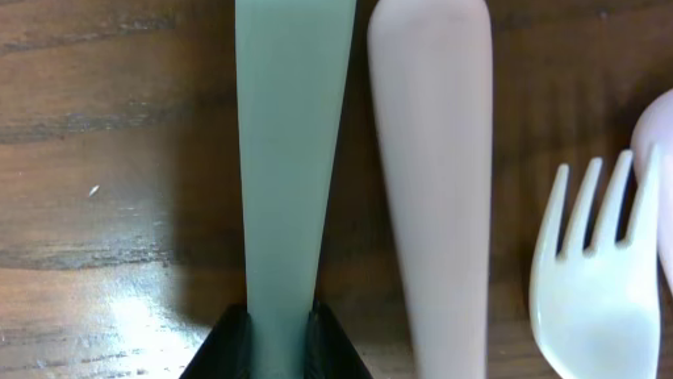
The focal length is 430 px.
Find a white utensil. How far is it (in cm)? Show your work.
Pixel: (596, 315)
Edge pixels: (530, 285), (656, 283)
Apparent size = √((656 - 530)² + (285 - 283)²) = 126 px
Real size ≈ 2.5 cm
Distance = focal length × real size / apparent size = 430 × 2.5 / 126 = 8.5 cm
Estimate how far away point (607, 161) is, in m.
0.09
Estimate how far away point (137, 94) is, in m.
0.09
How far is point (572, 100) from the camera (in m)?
0.09
